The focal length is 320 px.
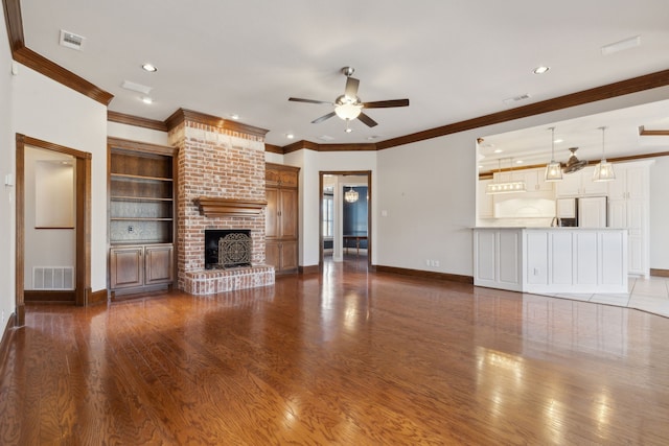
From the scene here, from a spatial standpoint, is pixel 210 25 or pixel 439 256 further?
pixel 439 256

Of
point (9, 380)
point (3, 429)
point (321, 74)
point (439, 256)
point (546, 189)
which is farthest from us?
point (546, 189)

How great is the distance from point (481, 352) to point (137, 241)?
18.0 ft

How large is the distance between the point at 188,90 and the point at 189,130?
1.03 metres

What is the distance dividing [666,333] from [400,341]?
2.73 m

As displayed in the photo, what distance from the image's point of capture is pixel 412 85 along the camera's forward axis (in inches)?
175

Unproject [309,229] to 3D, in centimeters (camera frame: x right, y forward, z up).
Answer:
(-57, 750, -15)

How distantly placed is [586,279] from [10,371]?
6.97 meters

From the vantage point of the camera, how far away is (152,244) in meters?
5.34

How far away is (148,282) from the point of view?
530 cm

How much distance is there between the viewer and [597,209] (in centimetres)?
769

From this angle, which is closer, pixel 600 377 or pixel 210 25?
pixel 600 377

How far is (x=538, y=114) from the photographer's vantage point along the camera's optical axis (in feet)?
16.9

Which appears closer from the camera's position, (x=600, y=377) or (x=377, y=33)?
(x=600, y=377)

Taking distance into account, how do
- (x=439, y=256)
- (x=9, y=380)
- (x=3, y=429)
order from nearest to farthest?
(x=3, y=429) → (x=9, y=380) → (x=439, y=256)

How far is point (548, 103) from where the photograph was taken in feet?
16.4

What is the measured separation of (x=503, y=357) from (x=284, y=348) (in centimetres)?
185

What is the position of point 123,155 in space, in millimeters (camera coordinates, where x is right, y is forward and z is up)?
(-3569, 5449, 1151)

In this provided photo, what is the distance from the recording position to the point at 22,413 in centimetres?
189

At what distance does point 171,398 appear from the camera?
203cm

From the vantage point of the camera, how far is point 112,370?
241 centimetres

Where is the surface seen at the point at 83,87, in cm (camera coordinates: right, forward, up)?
(-333, 426, 180)

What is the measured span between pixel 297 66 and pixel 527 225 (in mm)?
7620
